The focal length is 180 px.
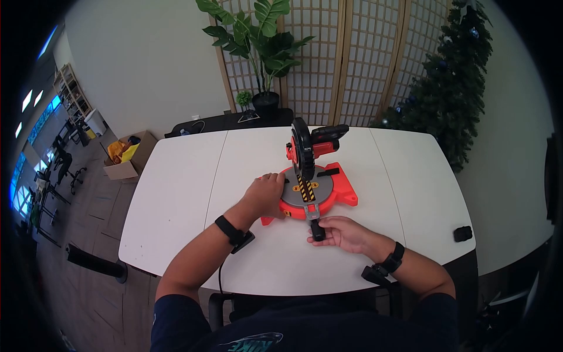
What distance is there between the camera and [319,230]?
0.38m

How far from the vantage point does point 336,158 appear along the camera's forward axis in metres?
0.60

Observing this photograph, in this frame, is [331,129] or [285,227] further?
[285,227]

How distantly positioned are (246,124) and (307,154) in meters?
0.99

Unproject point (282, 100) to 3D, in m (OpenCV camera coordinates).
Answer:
(-0.020, -0.580, 1.253)

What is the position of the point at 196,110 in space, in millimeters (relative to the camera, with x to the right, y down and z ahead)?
(-769, -588, 1334)

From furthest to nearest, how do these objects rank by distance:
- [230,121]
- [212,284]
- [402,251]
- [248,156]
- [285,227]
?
[230,121]
[248,156]
[285,227]
[212,284]
[402,251]

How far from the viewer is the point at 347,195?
17.67 inches

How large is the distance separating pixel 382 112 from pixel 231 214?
136.6 cm

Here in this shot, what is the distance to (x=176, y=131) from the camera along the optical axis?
1.26 metres

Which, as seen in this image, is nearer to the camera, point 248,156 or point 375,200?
point 375,200

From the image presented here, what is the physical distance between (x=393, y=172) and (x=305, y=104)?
3.006 ft

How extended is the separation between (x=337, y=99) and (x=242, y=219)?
3.872 feet

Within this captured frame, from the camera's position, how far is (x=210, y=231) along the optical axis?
1.052ft

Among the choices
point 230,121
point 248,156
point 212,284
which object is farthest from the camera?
point 230,121

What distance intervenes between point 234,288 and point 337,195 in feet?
1.19

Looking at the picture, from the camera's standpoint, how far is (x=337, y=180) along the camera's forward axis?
1.561 feet

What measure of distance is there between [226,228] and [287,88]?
1.11 m

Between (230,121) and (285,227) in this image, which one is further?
(230,121)

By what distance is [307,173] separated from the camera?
0.36 m

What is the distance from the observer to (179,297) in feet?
0.71

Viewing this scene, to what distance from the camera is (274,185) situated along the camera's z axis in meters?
0.42

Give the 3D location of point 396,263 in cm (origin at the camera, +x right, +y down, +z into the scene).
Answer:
(23.0, 17.4, 28.9)
